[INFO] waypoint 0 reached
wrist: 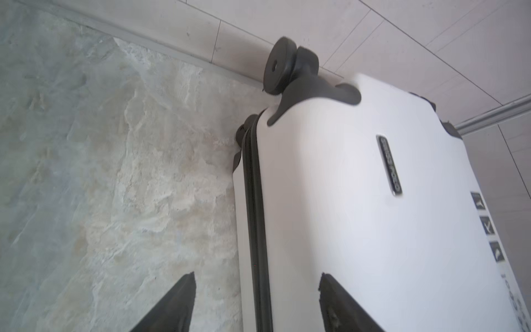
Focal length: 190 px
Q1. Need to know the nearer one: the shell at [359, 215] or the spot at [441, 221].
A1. The shell at [359, 215] is the nearer one.

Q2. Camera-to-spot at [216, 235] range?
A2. I'd estimate 30.1 cm.

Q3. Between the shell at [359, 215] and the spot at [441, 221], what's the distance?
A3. approx 11.1 cm

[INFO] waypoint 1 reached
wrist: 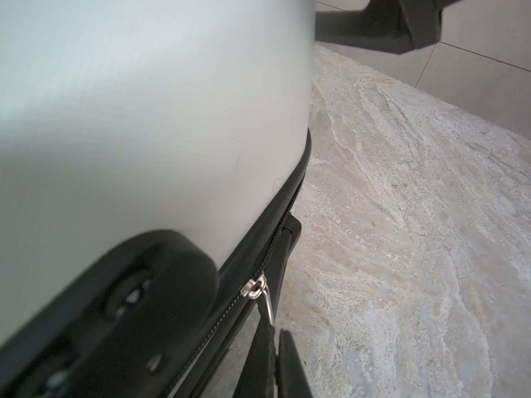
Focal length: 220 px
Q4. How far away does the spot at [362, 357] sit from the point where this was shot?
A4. The spot at [362, 357] sits about 17.1 cm away.

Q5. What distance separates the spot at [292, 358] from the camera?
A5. The depth is 7.1 cm.

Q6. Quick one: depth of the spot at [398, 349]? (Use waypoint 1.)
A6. The camera is 17.3 cm from the spot at [398, 349].

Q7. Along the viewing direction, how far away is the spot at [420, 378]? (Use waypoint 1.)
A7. 16.1 cm or so.

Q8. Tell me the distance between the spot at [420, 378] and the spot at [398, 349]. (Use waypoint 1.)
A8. Roughly 2.1 cm.

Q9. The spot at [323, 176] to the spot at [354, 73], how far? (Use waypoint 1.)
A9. roughly 27.2 cm

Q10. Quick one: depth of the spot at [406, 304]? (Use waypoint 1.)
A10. Estimated at 19.2 cm.

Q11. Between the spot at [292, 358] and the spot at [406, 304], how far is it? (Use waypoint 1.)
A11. The distance is about 17.4 cm.

